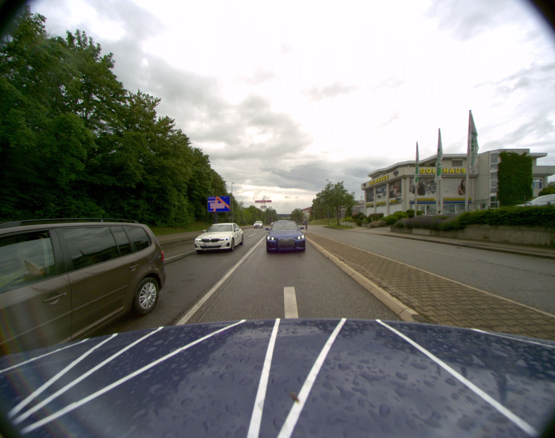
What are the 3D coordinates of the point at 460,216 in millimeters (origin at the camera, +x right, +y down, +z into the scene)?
(12406, -295, 13265)

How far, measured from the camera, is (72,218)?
1530 centimetres

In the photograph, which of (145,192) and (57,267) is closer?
(57,267)

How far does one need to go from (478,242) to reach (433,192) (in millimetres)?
29238

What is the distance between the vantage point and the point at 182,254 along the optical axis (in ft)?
33.7

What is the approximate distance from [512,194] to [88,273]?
50.6 meters

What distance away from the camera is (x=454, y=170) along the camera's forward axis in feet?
113

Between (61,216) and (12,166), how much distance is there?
4.16 meters

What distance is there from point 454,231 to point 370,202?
36.7 metres

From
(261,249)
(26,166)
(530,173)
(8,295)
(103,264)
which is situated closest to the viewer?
(8,295)

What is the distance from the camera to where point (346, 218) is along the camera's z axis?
4916cm

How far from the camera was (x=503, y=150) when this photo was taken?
3221 cm

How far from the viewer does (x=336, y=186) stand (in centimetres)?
3590

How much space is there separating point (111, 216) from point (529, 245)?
3046 cm

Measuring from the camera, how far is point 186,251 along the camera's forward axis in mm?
11228

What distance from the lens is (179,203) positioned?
2554 centimetres

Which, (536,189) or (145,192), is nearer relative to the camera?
(145,192)

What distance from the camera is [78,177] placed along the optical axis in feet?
50.6

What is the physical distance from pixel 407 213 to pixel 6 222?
42.5 meters

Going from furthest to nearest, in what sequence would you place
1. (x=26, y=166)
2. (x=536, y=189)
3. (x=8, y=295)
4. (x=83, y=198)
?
(x=536, y=189) → (x=83, y=198) → (x=26, y=166) → (x=8, y=295)

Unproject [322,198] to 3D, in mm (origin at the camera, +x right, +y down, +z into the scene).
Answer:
(8078, -4205, 35963)

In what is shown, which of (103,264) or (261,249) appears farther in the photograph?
(261,249)

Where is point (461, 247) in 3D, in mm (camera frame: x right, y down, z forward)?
(10202, 1476, 10876)
